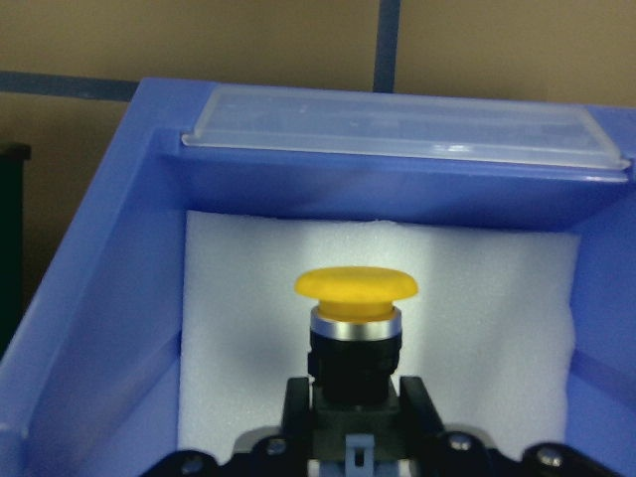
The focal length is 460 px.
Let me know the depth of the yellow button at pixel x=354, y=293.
I'd say 5.7 inches.
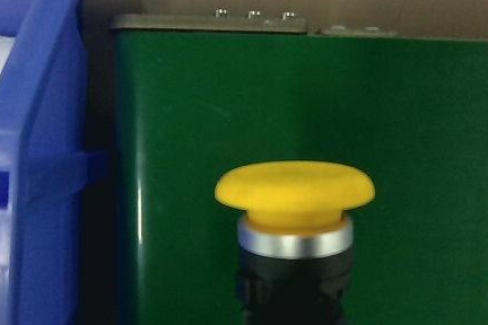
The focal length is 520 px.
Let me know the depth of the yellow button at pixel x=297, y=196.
I'd say 4.9 inches.
